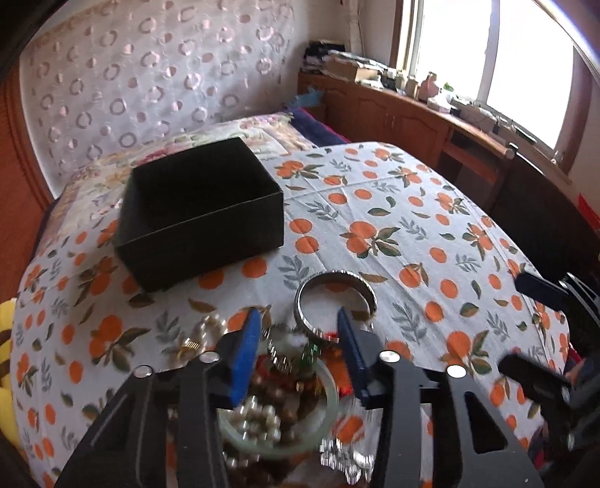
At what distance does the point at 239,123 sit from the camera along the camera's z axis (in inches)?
43.79

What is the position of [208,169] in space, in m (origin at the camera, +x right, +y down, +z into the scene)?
(-0.098, -0.092, 0.221)

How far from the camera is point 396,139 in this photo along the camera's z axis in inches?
48.34

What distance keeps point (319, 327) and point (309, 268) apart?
0.051 m

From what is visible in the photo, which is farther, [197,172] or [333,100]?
[333,100]

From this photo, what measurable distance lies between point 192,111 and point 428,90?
1.791 m

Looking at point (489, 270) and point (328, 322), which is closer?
point (328, 322)

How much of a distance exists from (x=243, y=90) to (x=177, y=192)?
194.6 cm

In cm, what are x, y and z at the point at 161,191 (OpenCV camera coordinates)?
(-14.9, -6.9, 21.1)

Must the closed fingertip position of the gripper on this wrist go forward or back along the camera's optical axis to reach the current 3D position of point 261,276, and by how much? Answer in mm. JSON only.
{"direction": "forward", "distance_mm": 49}

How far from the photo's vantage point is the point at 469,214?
0.258m

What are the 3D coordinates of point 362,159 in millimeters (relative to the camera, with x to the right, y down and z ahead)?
(95, -146, 321)

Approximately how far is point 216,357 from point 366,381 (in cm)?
5.3

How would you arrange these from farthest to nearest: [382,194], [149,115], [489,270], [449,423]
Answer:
[149,115] > [382,194] > [489,270] > [449,423]

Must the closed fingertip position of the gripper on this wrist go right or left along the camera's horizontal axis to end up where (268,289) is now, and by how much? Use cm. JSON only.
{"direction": "left", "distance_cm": 2.3}

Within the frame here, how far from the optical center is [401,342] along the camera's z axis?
147 mm

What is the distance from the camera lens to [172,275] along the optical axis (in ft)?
0.521

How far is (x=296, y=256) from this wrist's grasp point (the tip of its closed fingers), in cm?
7.3

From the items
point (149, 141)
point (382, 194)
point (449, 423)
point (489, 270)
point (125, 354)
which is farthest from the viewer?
point (149, 141)

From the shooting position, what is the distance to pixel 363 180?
0.281 m

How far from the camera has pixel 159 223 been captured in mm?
210

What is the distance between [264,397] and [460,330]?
160 millimetres

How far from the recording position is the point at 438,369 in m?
0.132

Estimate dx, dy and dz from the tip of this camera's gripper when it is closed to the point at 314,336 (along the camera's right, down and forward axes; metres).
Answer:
(0.009, 0.016, 0.009)

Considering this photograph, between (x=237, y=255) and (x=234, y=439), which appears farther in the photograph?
(x=237, y=255)

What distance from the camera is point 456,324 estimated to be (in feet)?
0.509

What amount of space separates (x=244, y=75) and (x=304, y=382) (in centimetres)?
214.2
